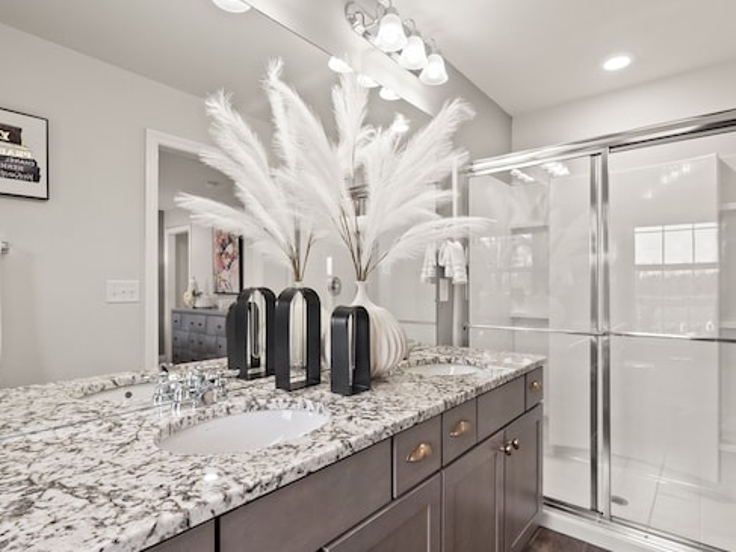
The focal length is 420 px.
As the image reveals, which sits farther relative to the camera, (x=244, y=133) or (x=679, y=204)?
(x=679, y=204)

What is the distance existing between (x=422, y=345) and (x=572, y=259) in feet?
3.28

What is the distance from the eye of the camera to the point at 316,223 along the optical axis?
139cm

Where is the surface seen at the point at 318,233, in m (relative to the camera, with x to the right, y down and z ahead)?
(-0.16, -0.14, 1.43)

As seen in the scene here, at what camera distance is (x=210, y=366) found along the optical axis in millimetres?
1328

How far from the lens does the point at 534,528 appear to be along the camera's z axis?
1.76 m

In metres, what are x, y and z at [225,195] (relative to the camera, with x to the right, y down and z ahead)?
(-0.43, -0.24, 1.33)

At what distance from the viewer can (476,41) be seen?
2233mm

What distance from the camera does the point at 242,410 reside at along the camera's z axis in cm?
111

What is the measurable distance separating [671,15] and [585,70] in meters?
0.54

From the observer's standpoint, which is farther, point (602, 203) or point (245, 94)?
point (602, 203)

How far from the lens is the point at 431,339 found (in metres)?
2.34

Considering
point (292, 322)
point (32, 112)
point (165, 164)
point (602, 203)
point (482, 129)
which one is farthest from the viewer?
point (482, 129)

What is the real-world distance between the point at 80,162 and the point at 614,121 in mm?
2964

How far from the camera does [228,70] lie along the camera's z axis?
1.35 meters

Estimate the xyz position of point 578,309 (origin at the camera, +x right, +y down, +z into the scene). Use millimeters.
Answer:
(1210, 192, 2374)

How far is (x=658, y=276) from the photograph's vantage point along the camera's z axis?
221cm

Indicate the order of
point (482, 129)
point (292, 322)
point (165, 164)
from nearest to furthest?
point (165, 164)
point (292, 322)
point (482, 129)

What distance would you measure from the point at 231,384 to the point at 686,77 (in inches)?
119

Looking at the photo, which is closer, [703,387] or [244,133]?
[244,133]

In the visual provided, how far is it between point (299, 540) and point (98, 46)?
3.91 ft

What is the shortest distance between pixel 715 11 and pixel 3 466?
117 inches

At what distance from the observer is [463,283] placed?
7.96ft
